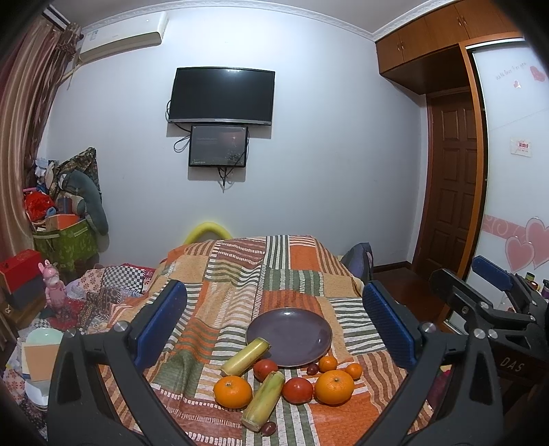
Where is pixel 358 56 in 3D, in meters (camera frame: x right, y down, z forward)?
(0.779, -1.539, 1.404)

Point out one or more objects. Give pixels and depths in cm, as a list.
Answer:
- empty round purple plate (292, 335): 43.3 cm

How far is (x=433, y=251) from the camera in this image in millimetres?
1712

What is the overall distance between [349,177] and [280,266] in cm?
121.1

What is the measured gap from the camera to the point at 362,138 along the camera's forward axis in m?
1.600

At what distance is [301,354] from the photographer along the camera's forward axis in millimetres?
372

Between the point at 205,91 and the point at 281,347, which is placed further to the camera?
the point at 205,91

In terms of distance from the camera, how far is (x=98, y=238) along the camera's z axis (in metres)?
1.253

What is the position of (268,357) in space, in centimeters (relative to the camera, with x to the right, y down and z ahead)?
(-1.4, 27.5, 36.3)

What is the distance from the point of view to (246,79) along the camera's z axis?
47.96 inches

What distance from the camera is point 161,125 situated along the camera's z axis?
121.8cm

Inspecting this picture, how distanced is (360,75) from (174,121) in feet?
5.279

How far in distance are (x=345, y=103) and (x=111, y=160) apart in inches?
74.57

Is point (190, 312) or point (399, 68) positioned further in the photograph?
point (399, 68)

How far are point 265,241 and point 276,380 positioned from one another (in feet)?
2.109

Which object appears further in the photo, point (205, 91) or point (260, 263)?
point (205, 91)

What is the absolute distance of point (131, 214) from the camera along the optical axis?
130.0 centimetres

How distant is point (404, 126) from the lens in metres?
1.680
